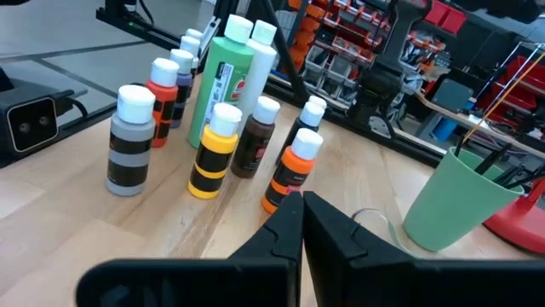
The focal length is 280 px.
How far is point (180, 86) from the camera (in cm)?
33.8
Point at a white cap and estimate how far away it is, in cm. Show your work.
Location: (134, 96)
Edge pixels: (133, 123), (138, 85)
Size in the image = √((138 − 133)² + (123 − 85)²) = 38 px
Real size ≈ 3.1 cm
Depth = focal length × real size ÷ size in the image = 280 × 3.1 ÷ 38 = 22.8 cm
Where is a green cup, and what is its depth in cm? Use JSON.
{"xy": [461, 199], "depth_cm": 31.0}
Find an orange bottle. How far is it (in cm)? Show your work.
Location: (298, 161)
Edge pixels: (279, 165), (305, 178)
Size in the image = √((305 − 279)² + (178 − 165)²) = 29 px
Real size ≈ 3.0 cm
Depth = focal length × real size ÷ size in the image = 280 × 3.0 ÷ 29 = 29.0 cm
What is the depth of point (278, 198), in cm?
29.6
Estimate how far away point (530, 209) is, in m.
0.49
